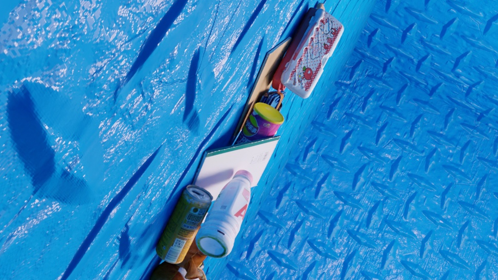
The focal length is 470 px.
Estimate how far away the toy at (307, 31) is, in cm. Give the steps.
Opposite edges: (318, 2), (303, 98)
Actual size ≈ 24.2 cm
Apparent size = sqrt((318 - 303)^2 + (98 - 2)^2) = 97 px
Distance = focal length * actual size / apparent size = 470 * 24.2 / 97 = 117.3 cm
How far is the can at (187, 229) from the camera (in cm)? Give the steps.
Opposite edges: (201, 187), (165, 261)
Actual size ≈ 15.4 cm
Apparent size = sqrt((201 - 165)^2 + (261 - 187)^2) = 82 px
Distance = focal length * actual size / apparent size = 470 * 15.4 / 82 = 88.3 cm
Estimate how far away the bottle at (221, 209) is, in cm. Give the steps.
Opposite edges: (242, 170), (209, 256)
Actual size ≈ 17.6 cm
Apparent size = sqrt((242 - 209)^2 + (256 - 170)^2) = 92 px
Distance = focal length * actual size / apparent size = 470 * 17.6 / 92 = 89.9 cm
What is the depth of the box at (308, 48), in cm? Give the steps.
Opposite edges: (322, 7), (277, 89)
Actual size ≈ 21.1 cm
Apparent size = sqrt((322 - 277)^2 + (89 - 7)^2) = 94 px
Distance = focal length * actual size / apparent size = 470 * 21.1 / 94 = 105.5 cm
